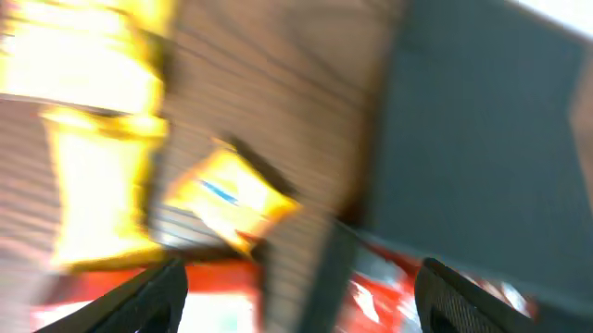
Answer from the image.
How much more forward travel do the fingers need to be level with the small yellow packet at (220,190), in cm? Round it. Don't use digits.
twelve centimetres
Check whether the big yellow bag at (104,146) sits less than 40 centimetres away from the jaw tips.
yep
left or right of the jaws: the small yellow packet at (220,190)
left
